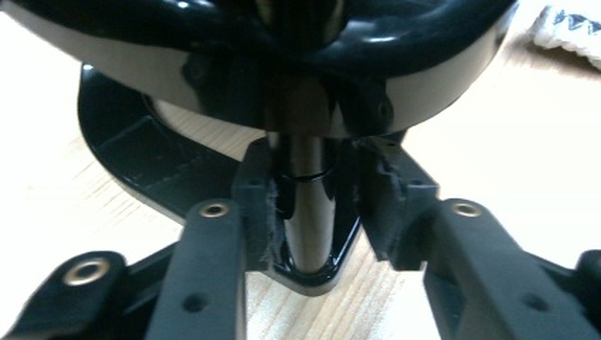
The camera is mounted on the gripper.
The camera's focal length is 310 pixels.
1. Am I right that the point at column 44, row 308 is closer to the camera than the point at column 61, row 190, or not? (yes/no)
Yes.
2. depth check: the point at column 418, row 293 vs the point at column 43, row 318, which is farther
The point at column 418, row 293.
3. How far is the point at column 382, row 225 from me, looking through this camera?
9 cm.
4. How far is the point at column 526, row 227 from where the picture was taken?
14 cm.
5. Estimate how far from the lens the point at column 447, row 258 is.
7 cm.
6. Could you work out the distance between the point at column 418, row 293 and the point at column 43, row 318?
12 cm.
